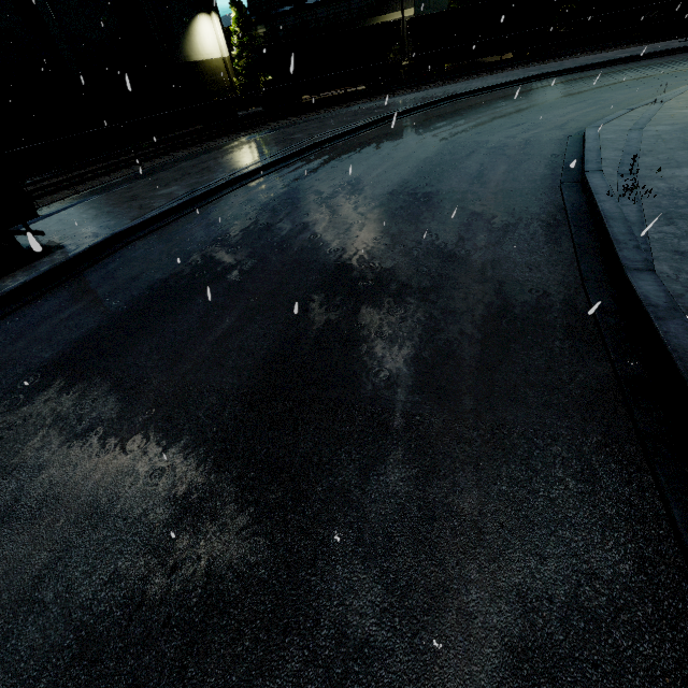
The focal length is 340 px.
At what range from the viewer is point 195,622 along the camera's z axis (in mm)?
2529

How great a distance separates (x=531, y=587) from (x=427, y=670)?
884 mm

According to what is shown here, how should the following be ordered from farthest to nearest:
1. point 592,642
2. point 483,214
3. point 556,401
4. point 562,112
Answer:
point 562,112, point 483,214, point 556,401, point 592,642

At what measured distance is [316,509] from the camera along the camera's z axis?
3.04 meters

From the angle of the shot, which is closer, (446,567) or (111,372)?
(446,567)

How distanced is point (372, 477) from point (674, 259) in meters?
4.94

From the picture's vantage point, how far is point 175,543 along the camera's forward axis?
3.00m

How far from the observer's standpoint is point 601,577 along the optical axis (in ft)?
7.74

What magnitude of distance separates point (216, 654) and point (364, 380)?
2.70 metres

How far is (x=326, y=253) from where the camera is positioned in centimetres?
705

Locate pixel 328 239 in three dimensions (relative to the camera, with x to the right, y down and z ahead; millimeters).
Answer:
(-343, -2308, 7574)

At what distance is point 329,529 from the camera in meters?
2.88

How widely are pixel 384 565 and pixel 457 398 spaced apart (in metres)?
1.81

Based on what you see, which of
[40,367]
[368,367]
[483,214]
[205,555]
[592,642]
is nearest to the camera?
[592,642]

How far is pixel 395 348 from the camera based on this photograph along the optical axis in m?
4.48

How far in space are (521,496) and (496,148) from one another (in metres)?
11.5

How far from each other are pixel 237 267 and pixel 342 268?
7.73 ft

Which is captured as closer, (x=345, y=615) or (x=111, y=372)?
(x=345, y=615)

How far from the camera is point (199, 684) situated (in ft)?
7.43

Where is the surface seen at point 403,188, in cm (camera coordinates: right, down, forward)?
(163, -424, 938)

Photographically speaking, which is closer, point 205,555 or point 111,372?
point 205,555

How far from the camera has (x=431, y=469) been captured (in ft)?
10.3

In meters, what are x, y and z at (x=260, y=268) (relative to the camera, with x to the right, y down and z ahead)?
(-1.69, -1.54, 6.99)
